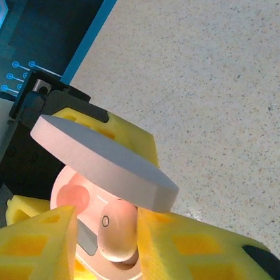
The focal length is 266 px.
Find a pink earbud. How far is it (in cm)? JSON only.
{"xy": [118, 233], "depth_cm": 9.2}
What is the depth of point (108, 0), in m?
0.679
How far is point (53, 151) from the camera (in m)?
0.083
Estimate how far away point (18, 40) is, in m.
0.672
